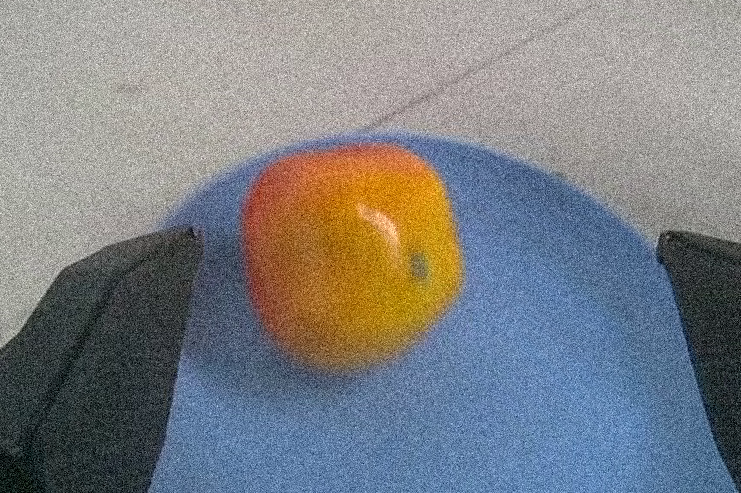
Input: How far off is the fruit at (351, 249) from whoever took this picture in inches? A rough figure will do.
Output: 7 in
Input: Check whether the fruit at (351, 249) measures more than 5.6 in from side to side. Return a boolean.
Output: false
